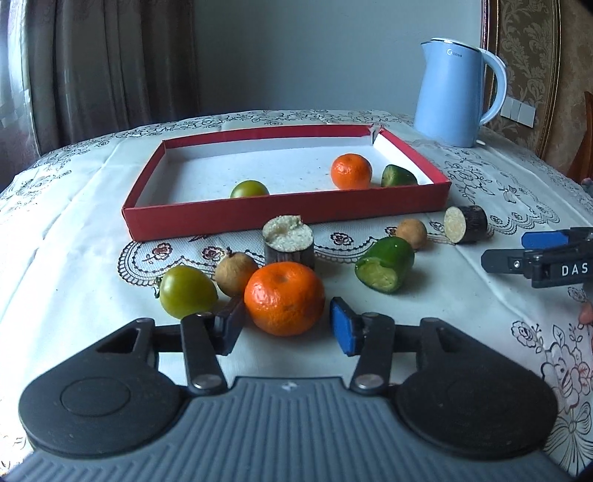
Input: Is the breadth of the orange @ <285, 295> smaller than 70mm?
[A] Yes [B] No
Output: [A] Yes
Input: Please report the distance between the lens and the orange @ <285, 295>.
[A] 71mm [B] 141mm [C] 35mm [D] 18mm
Output: [B] 141mm
Input: Camera-wise, the red-rimmed tray @ <180, 193> or the green fruit @ <384, 268>, which is closer?
[A] the green fruit [B] the red-rimmed tray
Output: [A] the green fruit
